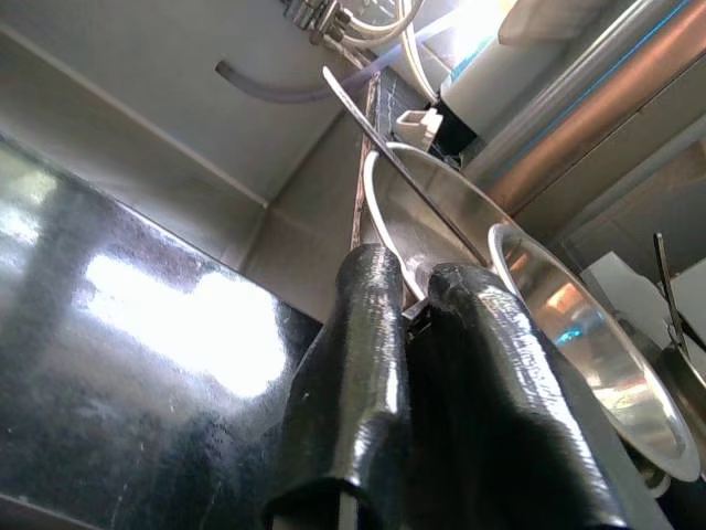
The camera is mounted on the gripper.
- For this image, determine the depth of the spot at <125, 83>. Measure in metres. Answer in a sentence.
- The estimated depth of the spot at <125, 83> from the camera is 0.533 m.
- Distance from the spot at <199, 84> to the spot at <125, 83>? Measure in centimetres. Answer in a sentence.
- In the real scene, the spot at <125, 83> and the spot at <199, 84> are separated by 9.2 cm, point to point.
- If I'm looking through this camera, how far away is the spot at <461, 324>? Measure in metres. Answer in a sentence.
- In camera coordinates, the spot at <461, 324> has a depth of 0.070 m.
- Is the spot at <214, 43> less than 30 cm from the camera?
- no
